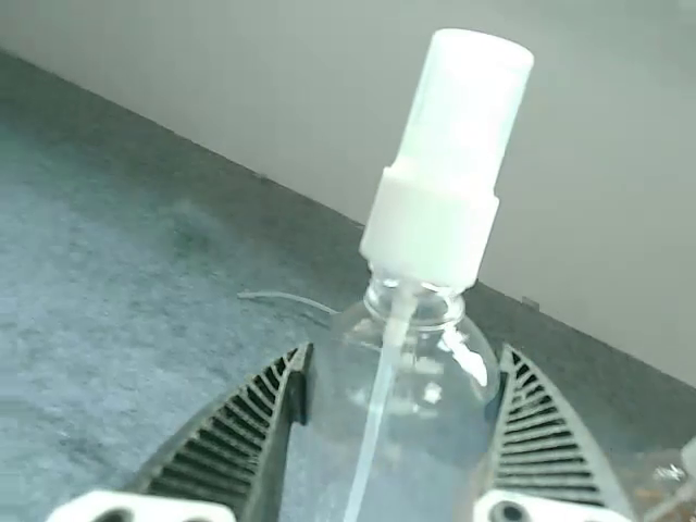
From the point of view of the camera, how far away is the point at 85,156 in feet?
1.386

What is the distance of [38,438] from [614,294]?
1.326 feet

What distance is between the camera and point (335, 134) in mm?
435

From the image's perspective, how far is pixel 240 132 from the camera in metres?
0.472

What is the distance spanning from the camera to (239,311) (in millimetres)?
332

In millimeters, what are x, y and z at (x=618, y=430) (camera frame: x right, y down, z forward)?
(182, 119, 348)

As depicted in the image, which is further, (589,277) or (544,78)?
(589,277)

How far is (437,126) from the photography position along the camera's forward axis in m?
0.085

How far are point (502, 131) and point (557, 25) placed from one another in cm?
30.3

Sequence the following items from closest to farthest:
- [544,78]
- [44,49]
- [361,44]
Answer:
[544,78]
[361,44]
[44,49]

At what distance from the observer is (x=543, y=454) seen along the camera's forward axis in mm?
90

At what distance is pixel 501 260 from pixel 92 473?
1.099ft

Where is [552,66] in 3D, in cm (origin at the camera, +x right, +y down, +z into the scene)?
(13.5, -13.7, 34.5)

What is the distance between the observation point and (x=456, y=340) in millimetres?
100

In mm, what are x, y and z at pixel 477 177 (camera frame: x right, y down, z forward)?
(21, -15, 85)

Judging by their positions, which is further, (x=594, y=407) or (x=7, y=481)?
(x=594, y=407)

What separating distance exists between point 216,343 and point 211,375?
25 mm

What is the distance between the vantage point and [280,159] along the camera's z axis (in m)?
0.469

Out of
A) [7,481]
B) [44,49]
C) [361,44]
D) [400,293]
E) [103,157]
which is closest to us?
[400,293]

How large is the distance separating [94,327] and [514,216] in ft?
1.041

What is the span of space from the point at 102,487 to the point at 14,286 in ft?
0.478

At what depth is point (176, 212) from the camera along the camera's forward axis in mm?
398

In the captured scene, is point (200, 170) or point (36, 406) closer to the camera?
point (36, 406)
